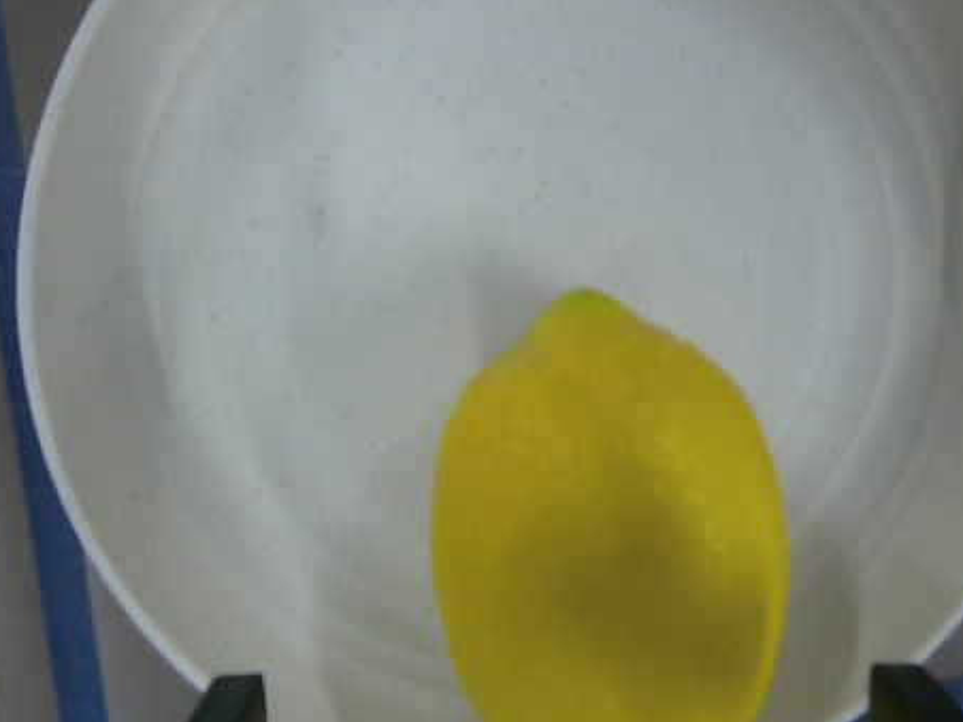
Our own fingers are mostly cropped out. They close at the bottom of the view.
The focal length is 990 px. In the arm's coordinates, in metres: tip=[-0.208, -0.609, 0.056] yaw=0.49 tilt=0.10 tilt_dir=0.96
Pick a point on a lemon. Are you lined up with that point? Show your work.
Lemon: pixel (612, 546)
Going straight down, the gripper lands at: (560, 690)
Gap right in the picture ≈ 0.008 m
Gap up in the picture ≈ 0.024 m
Picture right, in the arm's axes = (cos(yaw), sin(yaw)) = (cos(0.49), sin(0.49)) = (0.882, 0.471)
Picture up, in the arm's axes = (-sin(yaw), cos(yaw)) = (-0.471, 0.882)
Move = gap right × picture right + gap up × picture up = 0.008 × (0.882, 0.471) + 0.024 × (-0.471, 0.882) = (-0.004, 0.025) m
Goal = tip + move = (-0.208, -0.609) + (-0.004, 0.025) = (-0.212, -0.584) m
Distance to move = √((-0.004)² + 0.025²) = 0.025 m
Lined up (within 0.02 m)? 0.025 ≥ 0.02, so no
